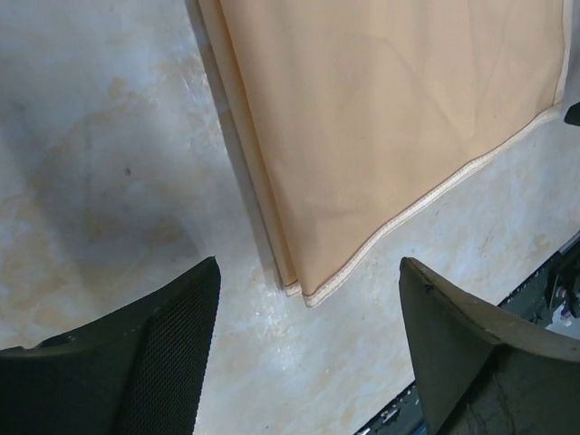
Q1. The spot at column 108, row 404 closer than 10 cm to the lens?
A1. Yep.

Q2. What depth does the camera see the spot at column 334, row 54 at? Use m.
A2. Roughly 0.158 m.

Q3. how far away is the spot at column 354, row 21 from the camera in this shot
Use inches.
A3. Roughly 6.2 in.

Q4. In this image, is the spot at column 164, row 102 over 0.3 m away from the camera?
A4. Nope.

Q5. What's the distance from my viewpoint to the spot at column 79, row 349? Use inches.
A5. Roughly 2.6 in.

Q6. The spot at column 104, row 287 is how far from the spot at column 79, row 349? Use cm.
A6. Roughly 7.8 cm.

